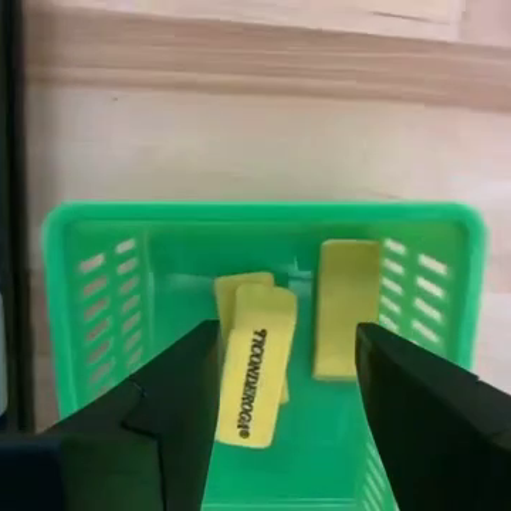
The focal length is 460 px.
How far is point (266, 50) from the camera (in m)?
0.16
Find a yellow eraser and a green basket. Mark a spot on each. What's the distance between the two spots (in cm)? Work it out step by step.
Yellow eraser: at (260, 342), depth ≈ 15.8 cm
Green basket: at (136, 256), depth ≈ 16.9 cm
Gap across the image ≈ 5.4 cm
Depth gap = 16.9 − 15.8 = 1.1 cm
Total distance = √(gap across the image² + depth gap²) = √(5.4² + 1.1²) = 5.5 cm
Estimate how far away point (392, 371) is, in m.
0.08
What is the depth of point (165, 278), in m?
0.18
